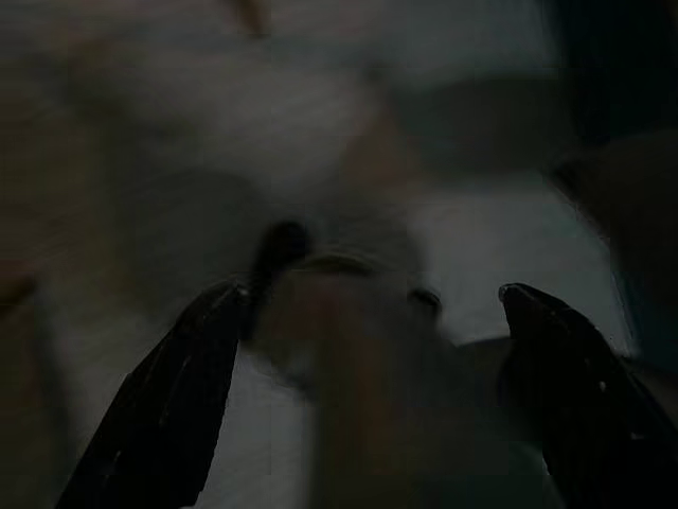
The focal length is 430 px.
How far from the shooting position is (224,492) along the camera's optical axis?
547mm

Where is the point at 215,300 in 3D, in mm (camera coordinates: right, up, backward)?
(-28, -11, -96)

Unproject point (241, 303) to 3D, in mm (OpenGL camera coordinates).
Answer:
(-26, -13, -112)

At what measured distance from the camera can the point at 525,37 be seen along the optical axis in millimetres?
752

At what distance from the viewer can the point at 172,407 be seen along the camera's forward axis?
7.2 cm

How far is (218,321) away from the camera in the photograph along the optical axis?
9.4 cm

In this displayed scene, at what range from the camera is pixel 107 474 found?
2.42 inches

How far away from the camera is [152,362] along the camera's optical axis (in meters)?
0.077

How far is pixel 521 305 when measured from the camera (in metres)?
0.105

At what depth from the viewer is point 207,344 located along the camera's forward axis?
8.7 centimetres

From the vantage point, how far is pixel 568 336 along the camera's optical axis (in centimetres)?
8.4
